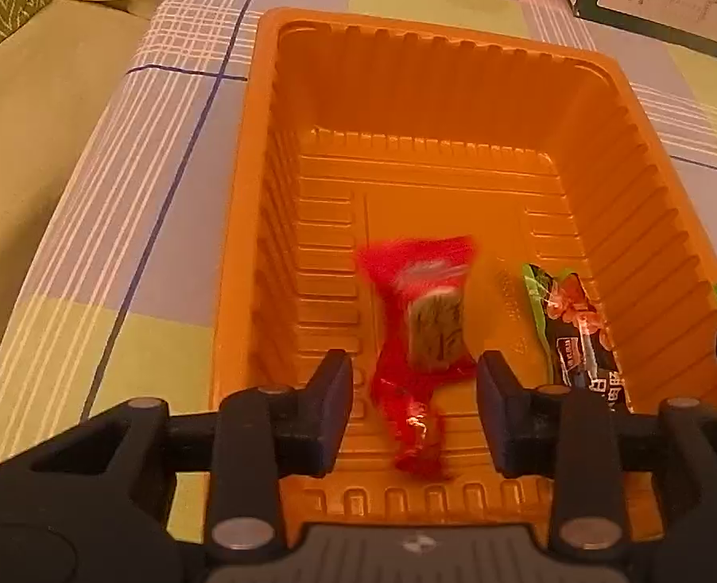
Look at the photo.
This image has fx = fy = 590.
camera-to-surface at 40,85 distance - 80.8 centimetres
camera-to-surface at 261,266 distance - 21.2 centimetres
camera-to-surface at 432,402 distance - 24.4 centimetres
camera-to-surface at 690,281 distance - 23.9 centimetres
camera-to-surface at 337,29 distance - 29.3 centimetres
